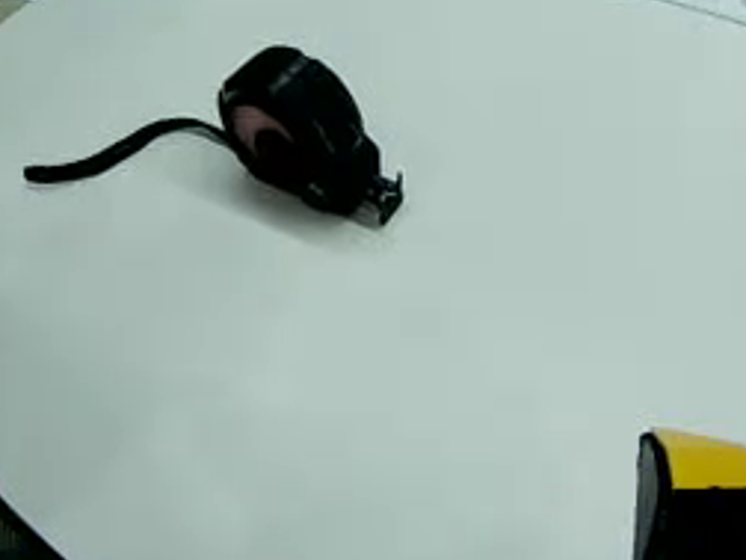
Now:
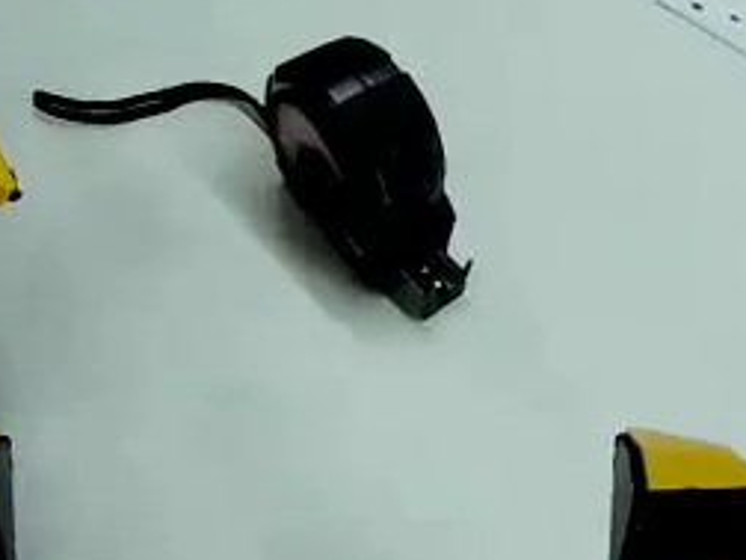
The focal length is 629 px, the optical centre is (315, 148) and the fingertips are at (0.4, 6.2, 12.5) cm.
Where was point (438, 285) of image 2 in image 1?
[383, 198]
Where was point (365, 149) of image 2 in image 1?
[306, 116]
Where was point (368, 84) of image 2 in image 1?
[293, 72]
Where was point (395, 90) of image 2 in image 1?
[312, 70]
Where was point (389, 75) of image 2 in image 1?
[304, 62]
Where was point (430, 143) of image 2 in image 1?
[347, 100]
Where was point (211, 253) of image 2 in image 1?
[207, 235]
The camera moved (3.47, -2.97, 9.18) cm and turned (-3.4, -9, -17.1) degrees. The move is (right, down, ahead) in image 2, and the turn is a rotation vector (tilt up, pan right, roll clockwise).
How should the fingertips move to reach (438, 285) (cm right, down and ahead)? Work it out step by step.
In image 1: (383, 198)
Lens distortion: small
With the camera's turn undone = (383, 198) rotated by (3.4, 9, 17.1) degrees = (471, 195)
Shift in y = 195 - 285 = -90 px
Pixels from centre = 195 - 148 = 47 px
Depth = (focal length * move down - pixels from centre * move ahead) / shift = (629 * (-2.97) - 47 * 9.18) / (-90) = (-1868.13 - 431.46) / (-90) = -2299.59 / (-90) = 25.6 cm
Right of the camera: about 5.1 cm
Down from the camera: about 5.8 cm
Offset = (right, down, depth) - fingertips = (5.1, 5.8, 25.6) - (0.4, 6.2, 12.5) = (4.7, -0.4, 13.1) cm
Would the fingertips close on that exact spot? no
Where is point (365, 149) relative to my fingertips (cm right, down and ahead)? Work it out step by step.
In image 1: (306, 116)
Lens distortion: small
With the camera's turn undone = (306, 116) rotated by (3.4, 9, 17.1) degrees = (420, 92)
Shift in y = 92 - 149 = -57 px
Pixels from centre = 92 - 148 = -56 px
Depth = (focal length * move down - pixels from centre * move ahead) / shift = (629 * (-2.97) - (-56) * 9.18) / (-57) = (-1868.13 - (-514.08)) / (-57) = -1354.05 / (-57) = 23.8 cm
Right of the camera = (x - centre x) * depth / focal length = (365 - 315) * 23.8 / 629 = 1.9 cm
Down from the camera = (y - centre y) * depth / focal length = (149 - 148) * 23.8 / 629 = 0.0 cm
Offset = (right, down, depth) - fingertips = (1.9, 0.0, 23.8) - (0.4, 6.2, 12.5) = (1.5, -6.2, 11.3) cm
Would the fingertips close on that exact spot? no
